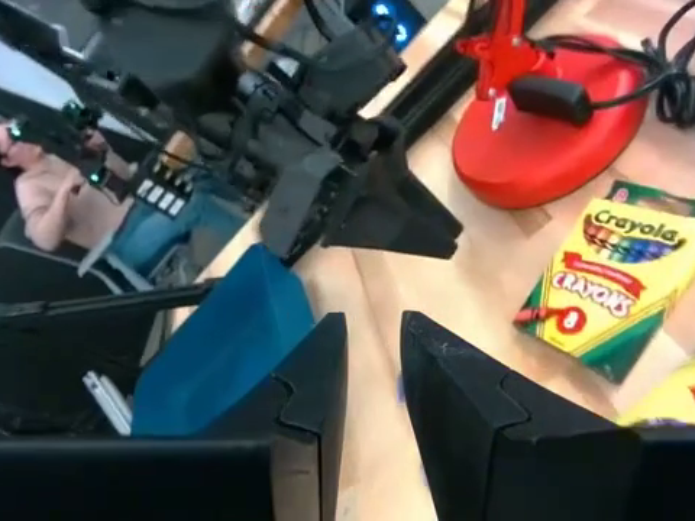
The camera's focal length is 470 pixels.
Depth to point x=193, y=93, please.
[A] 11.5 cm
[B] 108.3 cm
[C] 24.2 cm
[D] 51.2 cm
[C]
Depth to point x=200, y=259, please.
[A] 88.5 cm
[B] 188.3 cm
[B]
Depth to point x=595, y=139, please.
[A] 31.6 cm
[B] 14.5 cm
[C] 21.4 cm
[A]
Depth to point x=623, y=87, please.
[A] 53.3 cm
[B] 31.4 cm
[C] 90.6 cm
[B]
